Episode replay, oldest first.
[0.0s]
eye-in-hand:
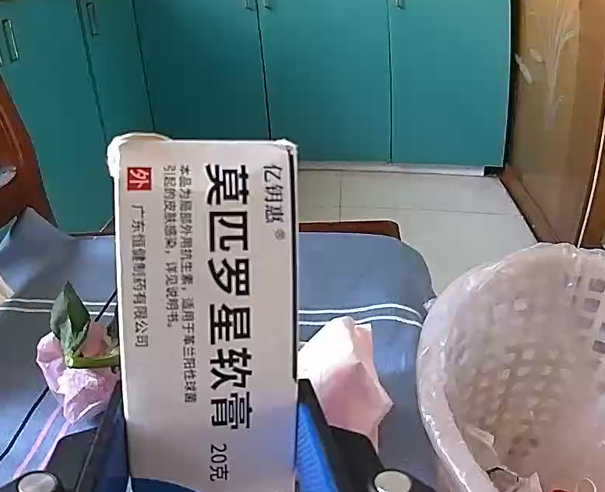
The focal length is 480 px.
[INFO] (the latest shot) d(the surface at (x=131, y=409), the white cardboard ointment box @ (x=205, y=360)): 0.020 metres
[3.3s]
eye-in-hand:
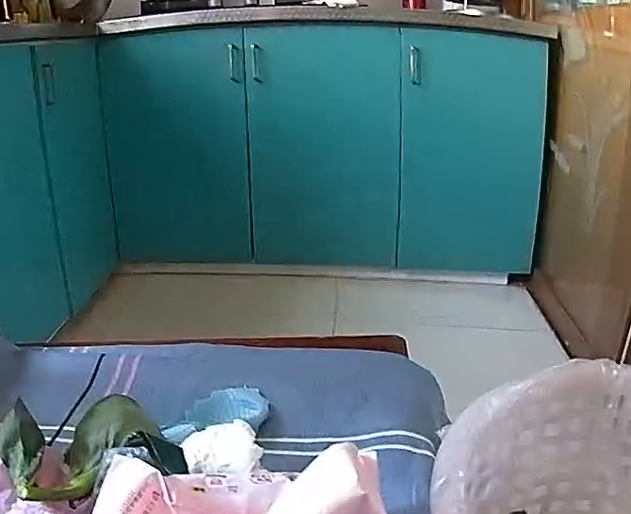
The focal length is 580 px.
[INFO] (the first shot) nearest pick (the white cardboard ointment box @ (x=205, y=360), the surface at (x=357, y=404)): The white cardboard ointment box @ (x=205, y=360)
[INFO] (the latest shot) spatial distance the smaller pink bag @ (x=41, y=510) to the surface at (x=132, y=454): 0.055 metres
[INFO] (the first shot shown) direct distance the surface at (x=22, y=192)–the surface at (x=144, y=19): 1.242 metres
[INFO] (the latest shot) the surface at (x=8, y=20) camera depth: 1.327 metres
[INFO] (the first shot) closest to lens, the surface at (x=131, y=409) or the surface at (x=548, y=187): The surface at (x=131, y=409)
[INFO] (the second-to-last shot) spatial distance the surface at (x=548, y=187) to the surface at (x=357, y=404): 1.277 metres
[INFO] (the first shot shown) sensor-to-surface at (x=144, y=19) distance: 1.446 metres
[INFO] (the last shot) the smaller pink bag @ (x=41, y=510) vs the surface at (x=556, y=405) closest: The smaller pink bag @ (x=41, y=510)
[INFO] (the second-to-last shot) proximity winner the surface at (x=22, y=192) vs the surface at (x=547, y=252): The surface at (x=547, y=252)
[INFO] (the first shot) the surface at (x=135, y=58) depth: 1.468 metres
